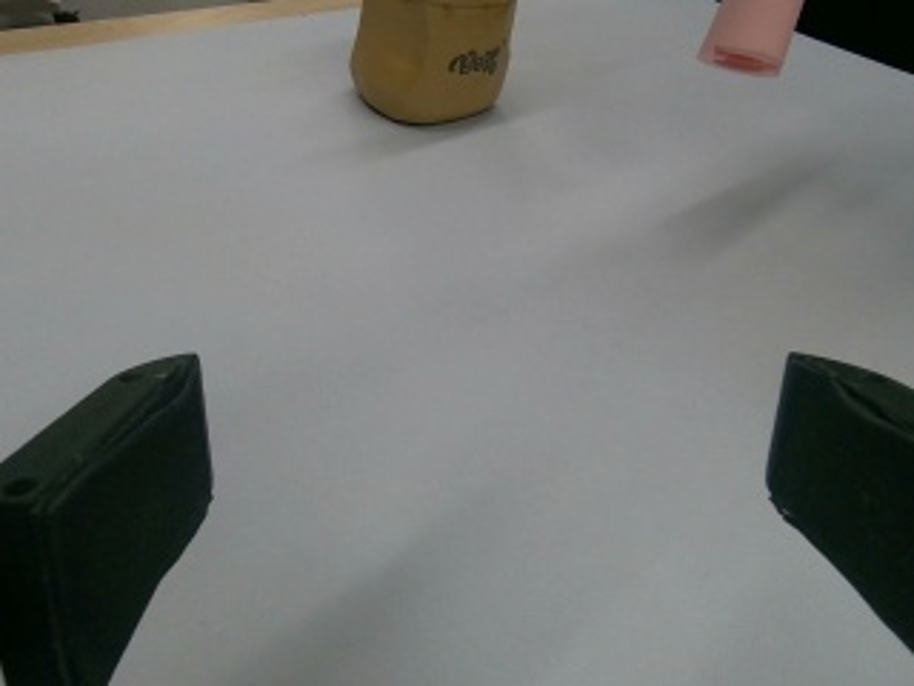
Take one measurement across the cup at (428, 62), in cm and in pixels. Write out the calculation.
True span: about 8.1 cm
Edges: (352, 62), (506, 62)
Apparent span = 506 - 352 = 154 px
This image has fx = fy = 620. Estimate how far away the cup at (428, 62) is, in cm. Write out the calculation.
Distance from the camera = focal length * true span / apparent span = 620 * 8.1 / 154 = 32.6 cm
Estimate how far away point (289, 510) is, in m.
0.162
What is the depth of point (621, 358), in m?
0.218
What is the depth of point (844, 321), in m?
0.249
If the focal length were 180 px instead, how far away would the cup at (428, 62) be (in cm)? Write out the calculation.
Distance from the camera = focal length * true span / apparent span = 180 * 8.1 / 154 = 9.5 cm
